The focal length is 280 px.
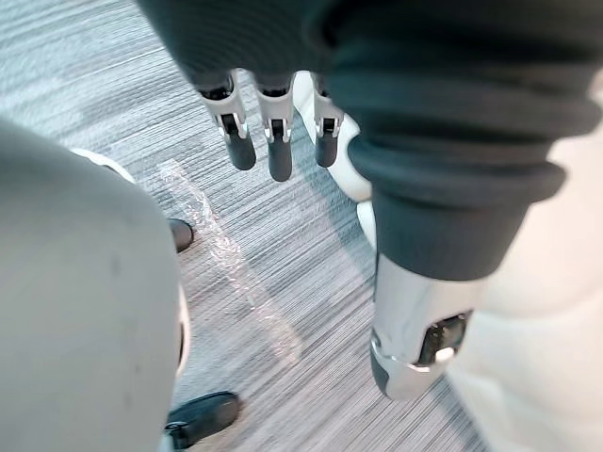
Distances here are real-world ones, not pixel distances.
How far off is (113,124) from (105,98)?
4.9 cm

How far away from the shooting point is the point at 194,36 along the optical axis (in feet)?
0.18

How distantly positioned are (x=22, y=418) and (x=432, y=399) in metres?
0.78

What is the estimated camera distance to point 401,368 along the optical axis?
11.0cm

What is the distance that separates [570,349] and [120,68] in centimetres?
80.3

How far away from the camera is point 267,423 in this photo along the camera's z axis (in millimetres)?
560

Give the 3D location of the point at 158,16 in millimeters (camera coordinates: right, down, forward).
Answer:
(-29, -43, 56)

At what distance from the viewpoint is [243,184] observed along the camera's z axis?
582 mm

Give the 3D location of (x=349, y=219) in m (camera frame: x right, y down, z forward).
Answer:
(0.095, -0.031, 0.654)

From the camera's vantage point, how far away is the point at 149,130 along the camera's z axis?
534 millimetres

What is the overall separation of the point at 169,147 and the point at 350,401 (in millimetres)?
642

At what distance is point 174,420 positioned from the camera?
1.659 ft

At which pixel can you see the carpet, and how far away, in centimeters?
[284,293], 59.1 centimeters

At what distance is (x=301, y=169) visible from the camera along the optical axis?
0.63m

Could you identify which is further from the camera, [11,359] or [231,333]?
[231,333]

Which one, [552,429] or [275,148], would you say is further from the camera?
[552,429]

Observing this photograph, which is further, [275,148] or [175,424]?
[175,424]

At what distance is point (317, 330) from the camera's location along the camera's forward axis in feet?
1.99

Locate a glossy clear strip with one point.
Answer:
(223, 249)
